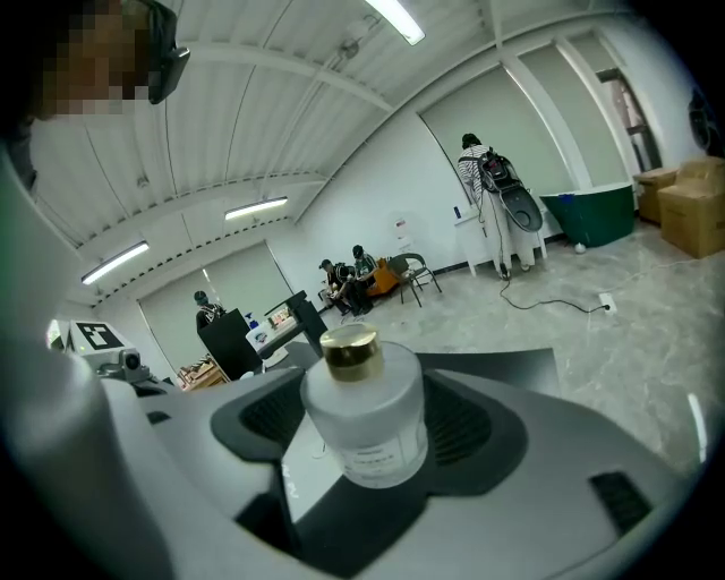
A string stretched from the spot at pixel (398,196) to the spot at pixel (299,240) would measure 306 cm.
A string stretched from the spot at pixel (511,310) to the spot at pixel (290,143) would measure 322 cm.
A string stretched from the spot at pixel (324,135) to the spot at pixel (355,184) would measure 105 cm.
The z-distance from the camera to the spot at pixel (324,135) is 203 cm.
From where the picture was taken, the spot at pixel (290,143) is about 187 cm away.
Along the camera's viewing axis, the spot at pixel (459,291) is 189 cm out.
